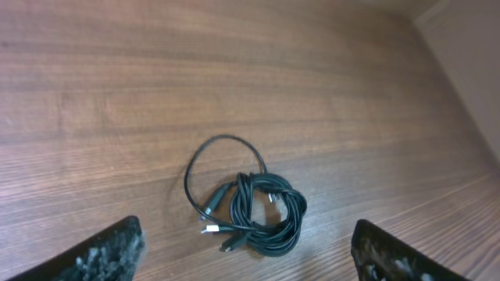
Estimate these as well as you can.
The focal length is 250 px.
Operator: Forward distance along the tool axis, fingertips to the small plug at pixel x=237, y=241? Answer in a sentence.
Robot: Moving straight along its axis, the tool tip reaches the level of the small plug at pixel x=237, y=241 after 11 cm.
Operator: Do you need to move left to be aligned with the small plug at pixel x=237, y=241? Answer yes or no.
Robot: Yes.
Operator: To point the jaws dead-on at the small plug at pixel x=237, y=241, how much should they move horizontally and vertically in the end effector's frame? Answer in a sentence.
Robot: The in-plane displacement from the gripper axis to the small plug at pixel x=237, y=241 amounts to 1 cm left and 13 cm down.
